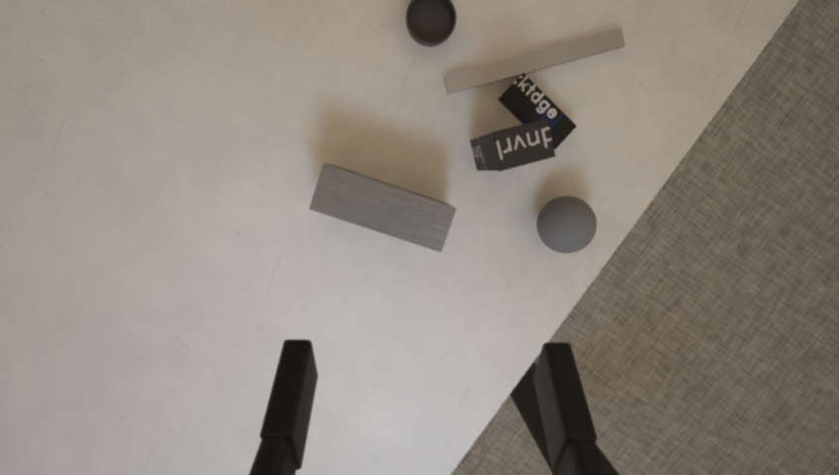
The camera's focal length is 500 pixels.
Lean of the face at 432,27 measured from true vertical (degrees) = 90
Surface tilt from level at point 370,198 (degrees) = 0
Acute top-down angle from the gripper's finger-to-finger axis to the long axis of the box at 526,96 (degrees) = 42
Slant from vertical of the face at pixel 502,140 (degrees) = 89
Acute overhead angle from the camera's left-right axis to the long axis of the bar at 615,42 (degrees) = 15
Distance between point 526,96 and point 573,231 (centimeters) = 9.6
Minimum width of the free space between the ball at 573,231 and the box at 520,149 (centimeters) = 3.4
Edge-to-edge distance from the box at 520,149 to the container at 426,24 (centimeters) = 6.6
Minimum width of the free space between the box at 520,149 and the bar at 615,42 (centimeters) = 3.4
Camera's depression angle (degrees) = 81
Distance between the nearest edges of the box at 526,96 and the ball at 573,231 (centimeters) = 3.2
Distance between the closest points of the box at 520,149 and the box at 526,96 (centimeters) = 0.7
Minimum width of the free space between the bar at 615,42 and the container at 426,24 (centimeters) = 2.0
